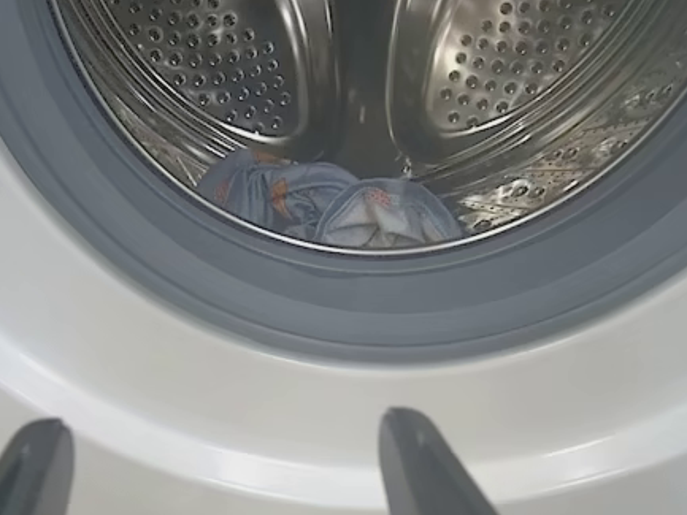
Is it the case that the spot at pixel <337, 49> lies farther from the camera than the spot at pixel <621, 255>?
1) Yes 2) No
1

Next: the spot at pixel <514, 61> or the spot at pixel <135, 395>, which is closer to the camera?
1) the spot at pixel <135, 395> 2) the spot at pixel <514, 61>
1

I want to know how far the spot at pixel <226, 482> is from the camera.
1) 357 mm 2) 514 mm
1

Find the distance between the spot at pixel <663, 40> and the camera.
1) 540 mm 2) 55 mm 3) 117 mm 4) 252 mm
1

Could you work out the distance between the spot at pixel <337, 49> and the spot at pixel <579, 436>?
1) 159 mm 2) 319 mm
2

How much distance separates the camera from the spot at pixel <579, 436>?
1) 180 mm 2) 358 mm
2

How far is the spot at pixel <514, 61> away from the spot at pixel <621, 255>?
1) 286 mm 2) 186 mm 3) 121 mm
1

